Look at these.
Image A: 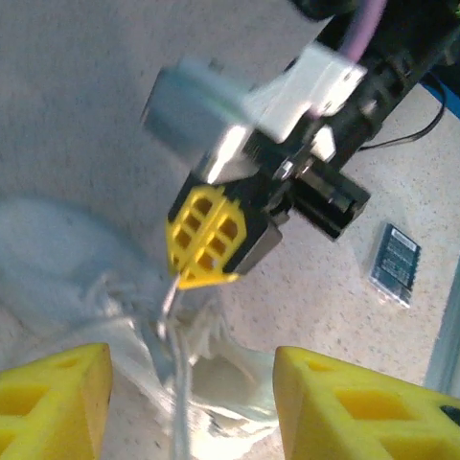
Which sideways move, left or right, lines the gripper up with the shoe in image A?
left
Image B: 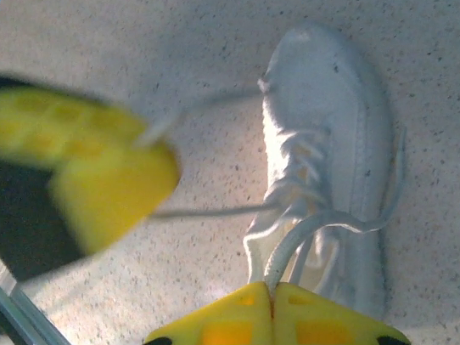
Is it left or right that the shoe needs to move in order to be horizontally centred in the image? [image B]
left
